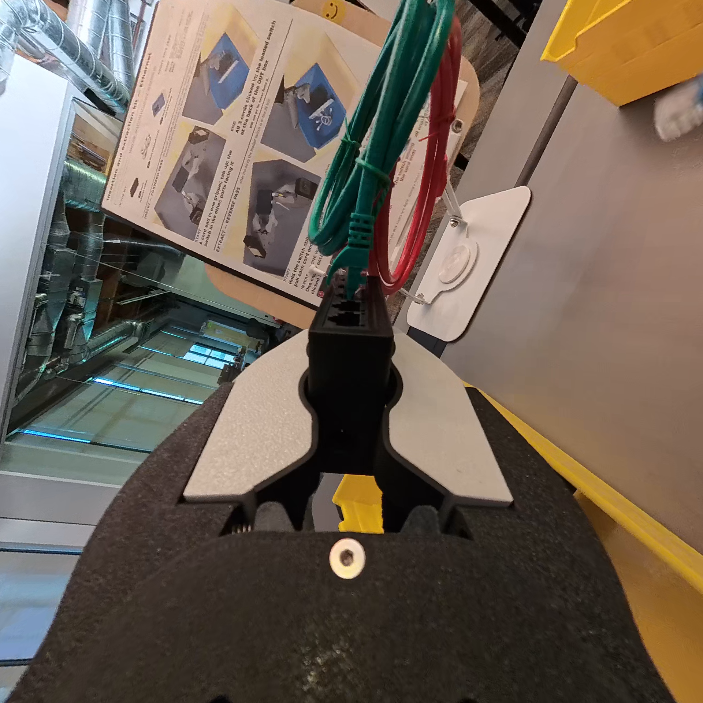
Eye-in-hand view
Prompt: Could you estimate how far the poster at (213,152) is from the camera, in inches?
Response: About 13.8 in from the camera.

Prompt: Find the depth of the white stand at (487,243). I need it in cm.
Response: It's roughly 41.6 cm from the lens.

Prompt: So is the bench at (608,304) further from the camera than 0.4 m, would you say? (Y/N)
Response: N

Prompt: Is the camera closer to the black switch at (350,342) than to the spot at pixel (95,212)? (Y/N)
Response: Y

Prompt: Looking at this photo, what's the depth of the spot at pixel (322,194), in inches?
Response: It's about 4.9 in away.

